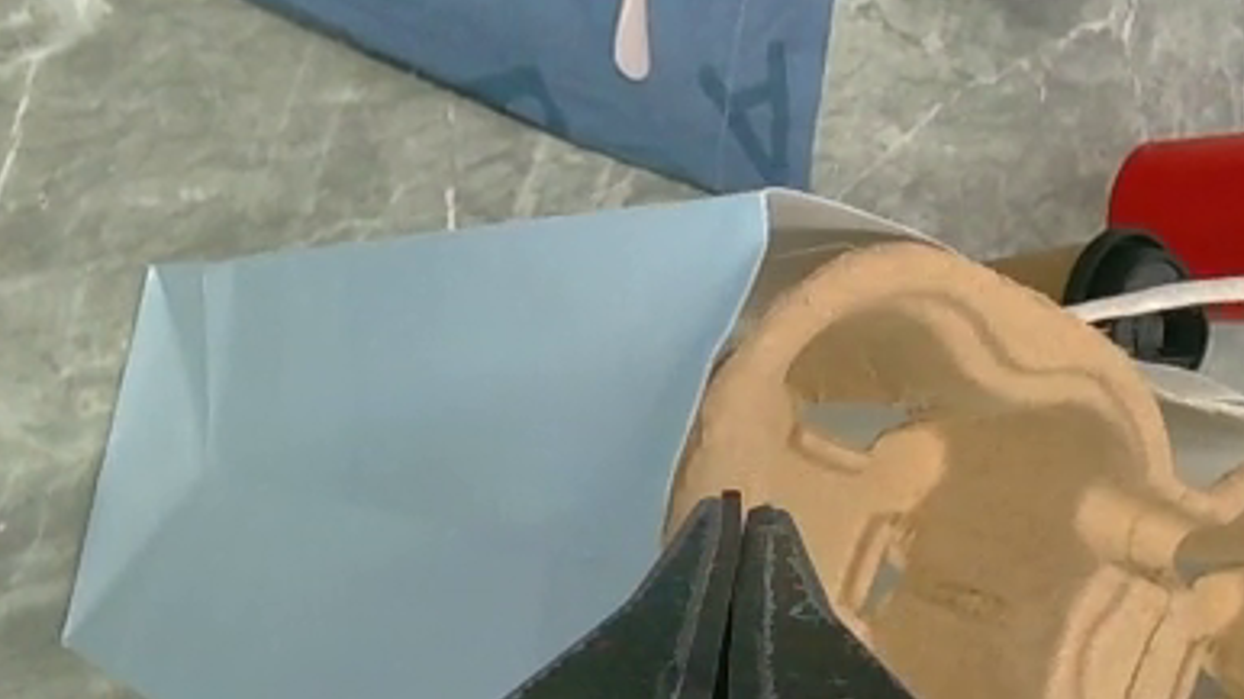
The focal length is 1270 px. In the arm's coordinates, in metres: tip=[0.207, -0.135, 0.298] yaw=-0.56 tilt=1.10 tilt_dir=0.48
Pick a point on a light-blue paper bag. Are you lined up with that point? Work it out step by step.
Light-blue paper bag: at (391, 465)
Where the gripper would land, going straight down: (70, 432)
Gap right in the image ≈ 0.014 m
Gap up in the image ≈ 0.000 m
Image right, in the arm's axes = (cos(yaw), sin(yaw)) = (cos(-0.56), sin(-0.56)) = (0.847, -0.531)
Image up, in the arm's axes = (-sin(yaw), cos(yaw)) = (0.531, 0.847)
Move = gap right * image right + gap up * image up = 0.014 * (0.847, -0.531) + 0.000 * (0.531, 0.847) = (0.012, -0.007) m
Goal = tip + move = (0.207, -0.135) + (0.012, -0.007) = (0.219, -0.142) m
Length of the move = sqrt(0.012^2 + (-0.007)^2) = 0.014 m
Lined up (within 0.02 m)? 0.014 < 0.02, so yes
